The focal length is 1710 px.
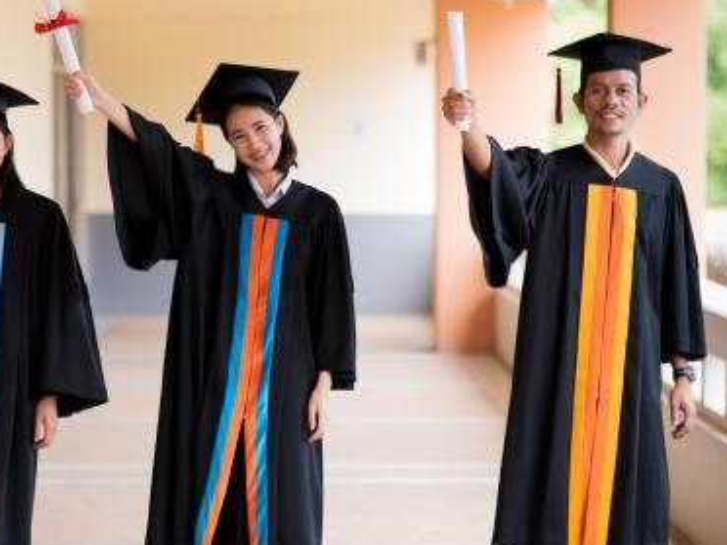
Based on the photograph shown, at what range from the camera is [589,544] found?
162 inches

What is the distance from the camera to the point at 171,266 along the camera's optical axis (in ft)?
46.5

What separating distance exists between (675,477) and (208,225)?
9.10 ft

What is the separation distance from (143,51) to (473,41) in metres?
3.76

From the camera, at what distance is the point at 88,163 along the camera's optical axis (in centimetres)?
1428

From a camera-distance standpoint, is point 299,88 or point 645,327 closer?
point 645,327

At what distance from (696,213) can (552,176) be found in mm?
3356

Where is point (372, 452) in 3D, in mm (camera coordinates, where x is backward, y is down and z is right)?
(-7952, 836, 41)

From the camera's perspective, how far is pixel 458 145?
1167 centimetres

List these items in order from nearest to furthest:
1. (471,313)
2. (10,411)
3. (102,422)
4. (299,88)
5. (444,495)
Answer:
(10,411), (444,495), (102,422), (471,313), (299,88)

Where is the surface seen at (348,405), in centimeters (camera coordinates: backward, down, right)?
(-941, 73, -8)

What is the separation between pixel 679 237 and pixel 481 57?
25.0ft

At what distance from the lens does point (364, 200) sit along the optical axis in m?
14.7

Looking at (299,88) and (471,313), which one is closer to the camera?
(471,313)

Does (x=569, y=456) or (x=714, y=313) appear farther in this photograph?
(x=714, y=313)

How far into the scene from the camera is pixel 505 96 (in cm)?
1167

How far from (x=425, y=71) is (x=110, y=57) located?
266 cm

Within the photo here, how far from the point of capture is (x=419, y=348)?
12.2 m

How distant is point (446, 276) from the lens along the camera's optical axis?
11884 millimetres

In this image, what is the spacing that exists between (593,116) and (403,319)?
1038cm

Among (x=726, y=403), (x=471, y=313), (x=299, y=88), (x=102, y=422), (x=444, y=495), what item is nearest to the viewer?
(x=726, y=403)

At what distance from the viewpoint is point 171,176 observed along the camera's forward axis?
4.04 meters

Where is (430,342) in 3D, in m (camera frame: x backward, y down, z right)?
(-12.55, 0.51, 0.49)
